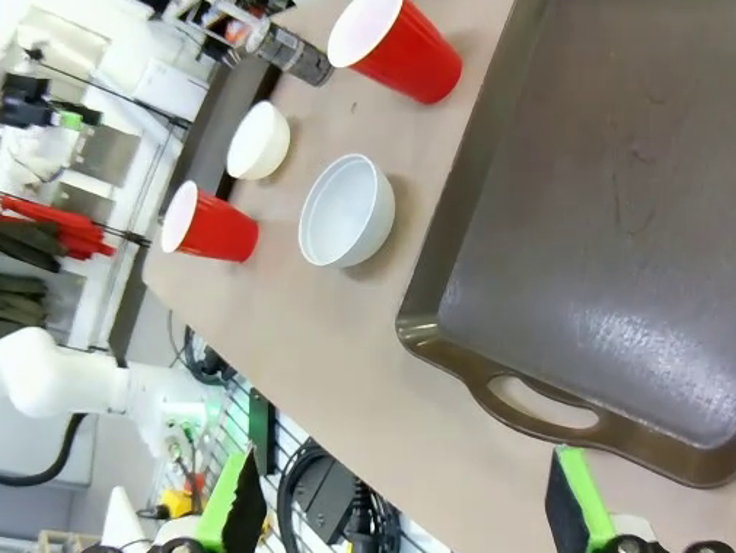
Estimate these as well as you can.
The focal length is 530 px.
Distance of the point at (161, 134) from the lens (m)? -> 3.749 m
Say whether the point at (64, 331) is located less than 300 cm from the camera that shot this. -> nope
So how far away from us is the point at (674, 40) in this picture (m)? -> 0.325 m
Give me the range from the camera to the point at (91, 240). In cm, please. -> 356.6 cm
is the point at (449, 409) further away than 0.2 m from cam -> yep
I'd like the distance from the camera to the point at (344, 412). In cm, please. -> 48.1 cm
